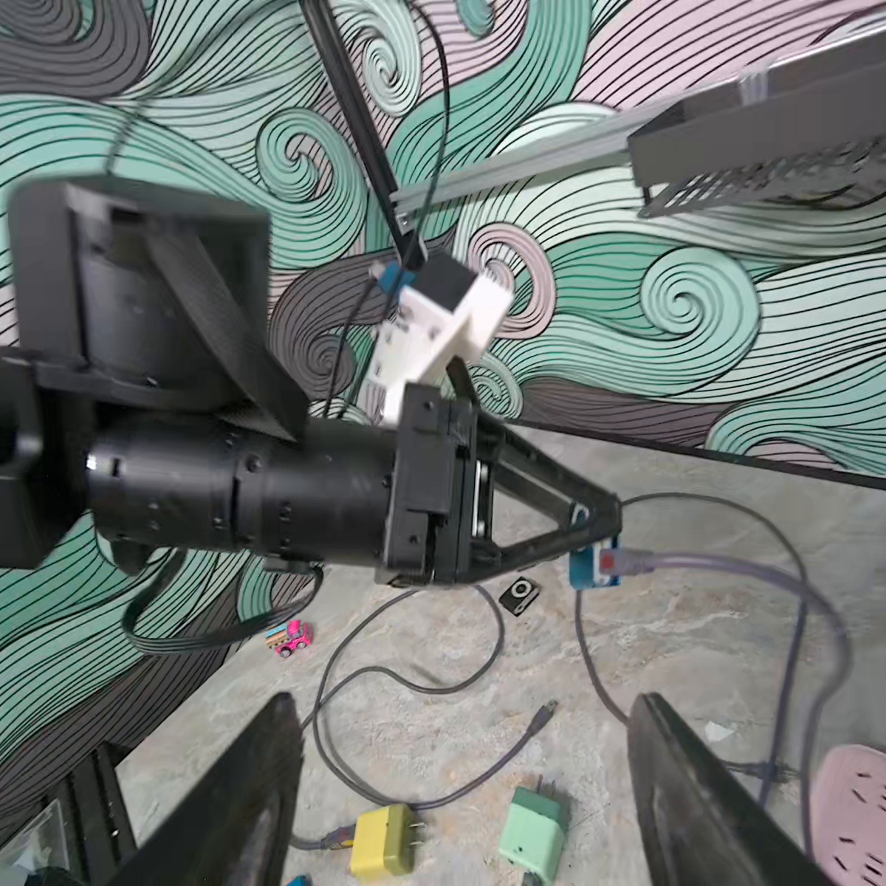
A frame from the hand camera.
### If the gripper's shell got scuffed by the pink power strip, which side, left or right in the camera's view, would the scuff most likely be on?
right

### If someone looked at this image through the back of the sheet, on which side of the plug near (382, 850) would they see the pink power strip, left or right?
left

